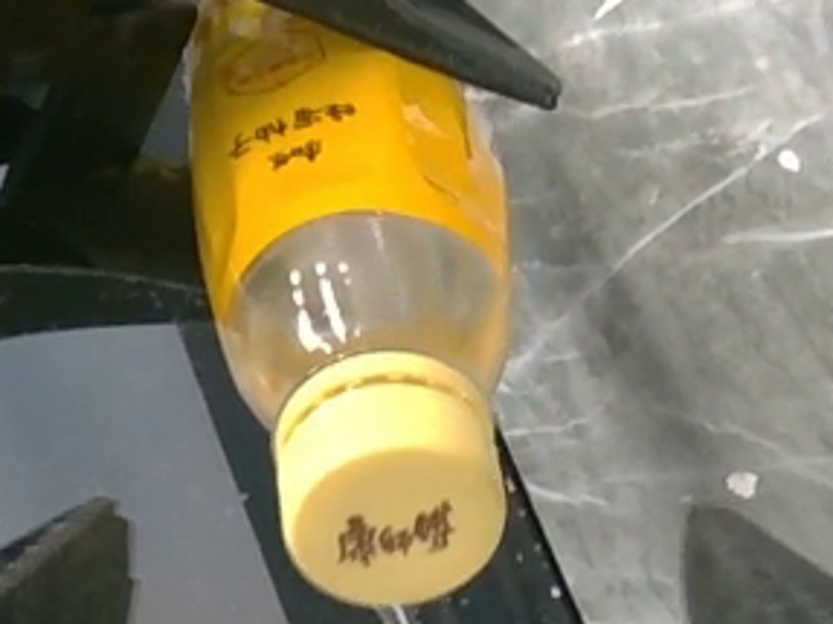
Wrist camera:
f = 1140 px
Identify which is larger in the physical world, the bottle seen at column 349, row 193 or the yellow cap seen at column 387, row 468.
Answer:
the bottle
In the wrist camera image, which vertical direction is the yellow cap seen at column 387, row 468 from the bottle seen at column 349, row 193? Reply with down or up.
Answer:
down
